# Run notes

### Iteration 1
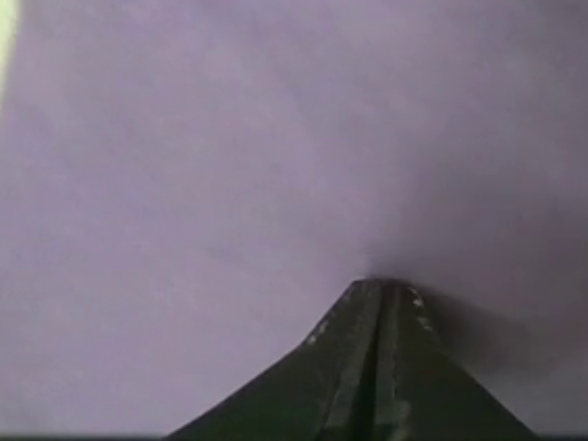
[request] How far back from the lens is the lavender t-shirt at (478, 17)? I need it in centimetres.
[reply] Depth: 12.7 centimetres.

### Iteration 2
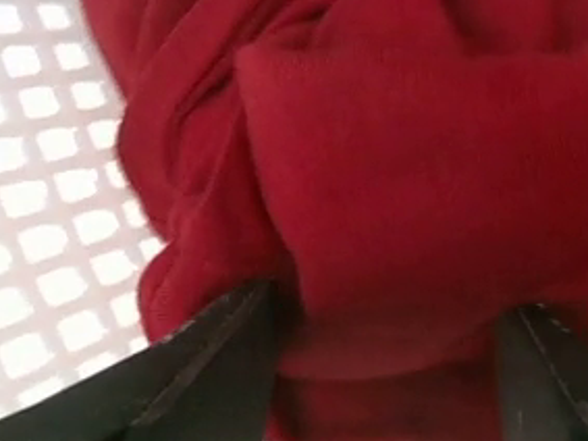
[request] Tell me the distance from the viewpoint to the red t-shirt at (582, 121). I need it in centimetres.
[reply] I'd estimate 12.4 centimetres.
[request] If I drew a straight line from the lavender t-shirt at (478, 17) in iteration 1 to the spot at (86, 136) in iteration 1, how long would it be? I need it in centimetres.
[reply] 10.2 centimetres

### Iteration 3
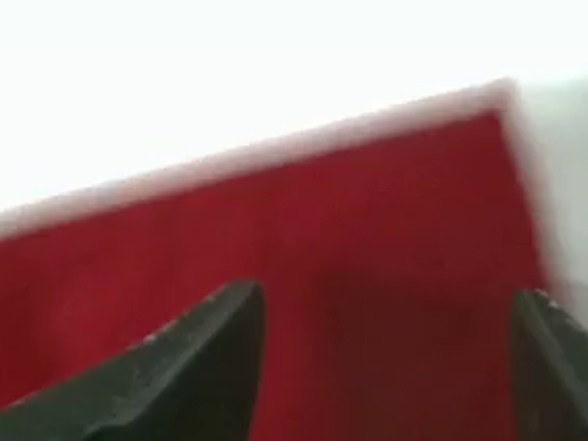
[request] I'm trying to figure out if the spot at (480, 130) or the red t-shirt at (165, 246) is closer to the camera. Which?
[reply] Should be the spot at (480, 130).
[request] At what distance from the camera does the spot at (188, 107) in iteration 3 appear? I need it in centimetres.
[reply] Looks like 17.6 centimetres.
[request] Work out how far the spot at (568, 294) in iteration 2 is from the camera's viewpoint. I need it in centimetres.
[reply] Maybe 13.1 centimetres.
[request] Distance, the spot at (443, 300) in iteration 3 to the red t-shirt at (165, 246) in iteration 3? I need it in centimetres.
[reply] The distance is about 6.2 centimetres.
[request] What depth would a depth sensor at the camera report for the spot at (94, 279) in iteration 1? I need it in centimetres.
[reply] About 21.0 centimetres.
